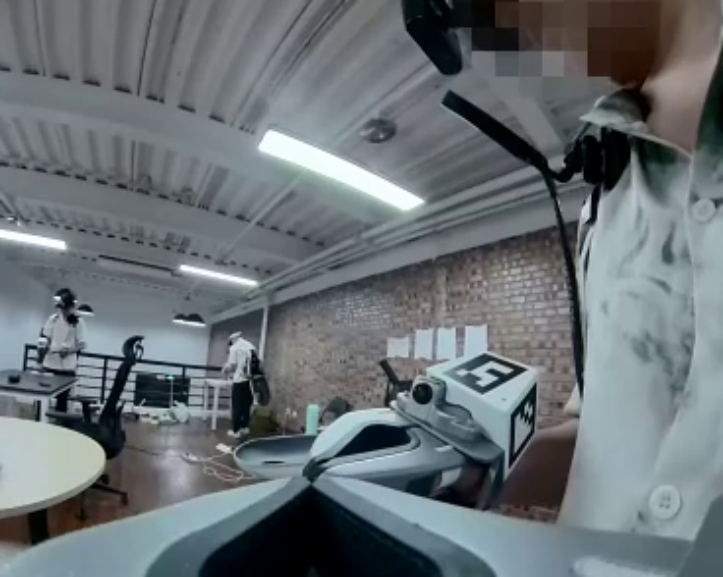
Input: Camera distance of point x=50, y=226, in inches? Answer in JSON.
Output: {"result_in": 131.4}
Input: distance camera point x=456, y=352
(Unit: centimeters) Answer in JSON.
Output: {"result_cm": 268.3}
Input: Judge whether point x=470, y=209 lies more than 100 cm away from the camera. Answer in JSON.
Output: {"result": true}
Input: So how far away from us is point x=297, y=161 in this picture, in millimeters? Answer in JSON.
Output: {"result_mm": 1755}
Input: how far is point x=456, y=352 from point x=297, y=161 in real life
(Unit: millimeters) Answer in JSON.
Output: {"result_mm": 2059}
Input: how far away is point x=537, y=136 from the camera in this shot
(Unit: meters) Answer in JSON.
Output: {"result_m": 1.805}
